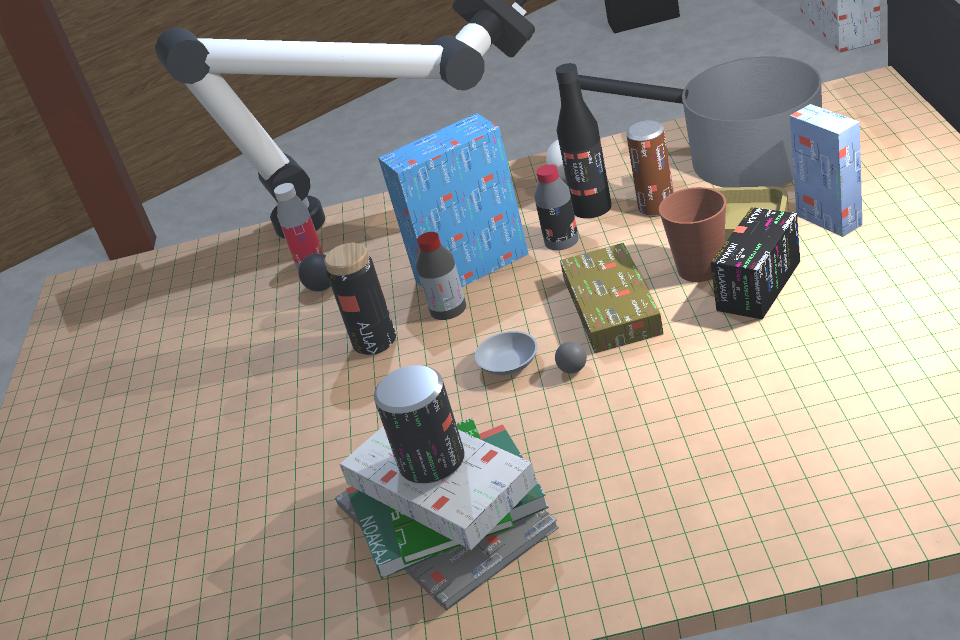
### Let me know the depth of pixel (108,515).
145 cm.

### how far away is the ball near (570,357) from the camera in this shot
145 cm.

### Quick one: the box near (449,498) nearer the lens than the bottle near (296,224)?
Yep.

